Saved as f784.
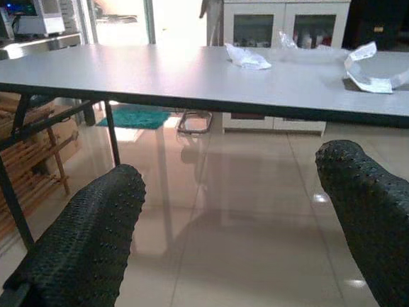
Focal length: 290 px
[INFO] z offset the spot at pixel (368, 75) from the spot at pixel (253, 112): 140 millimeters
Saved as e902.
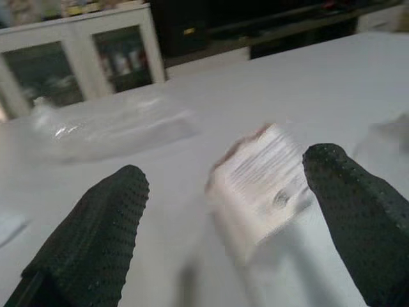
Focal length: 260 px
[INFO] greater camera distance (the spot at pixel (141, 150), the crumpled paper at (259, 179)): The spot at pixel (141, 150)
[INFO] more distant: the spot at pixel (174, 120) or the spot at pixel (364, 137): The spot at pixel (174, 120)
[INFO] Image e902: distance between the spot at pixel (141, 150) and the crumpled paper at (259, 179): 183 millimeters
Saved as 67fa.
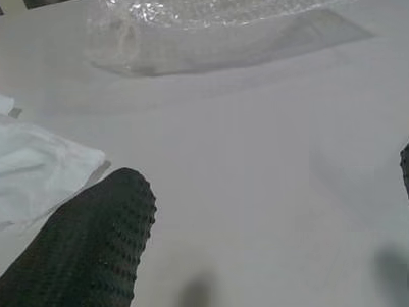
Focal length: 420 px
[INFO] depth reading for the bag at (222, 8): 313 millimeters
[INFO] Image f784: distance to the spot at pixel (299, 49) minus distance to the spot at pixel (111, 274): 679 millimeters
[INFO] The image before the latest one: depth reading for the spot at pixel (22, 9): 1035 millimeters
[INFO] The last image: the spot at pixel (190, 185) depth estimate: 186 millimeters
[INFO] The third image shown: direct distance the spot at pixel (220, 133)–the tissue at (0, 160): 111 millimeters
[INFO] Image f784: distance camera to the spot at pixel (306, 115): 452 millimeters
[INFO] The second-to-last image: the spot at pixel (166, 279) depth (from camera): 155 millimeters
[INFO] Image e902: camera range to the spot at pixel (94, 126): 348 millimeters
